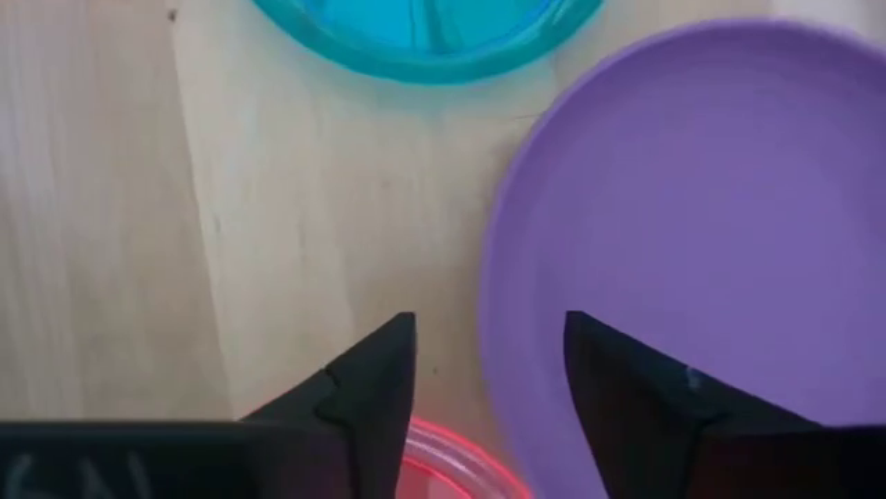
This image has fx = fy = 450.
The alignment correction needed for the purple plate @ (692,208) in the tool frame is 80 millimetres to the right and 13 millimetres up.
Along the tool axis, the purple plate @ (692,208) sits beyond the tool tip by 63 millimetres.
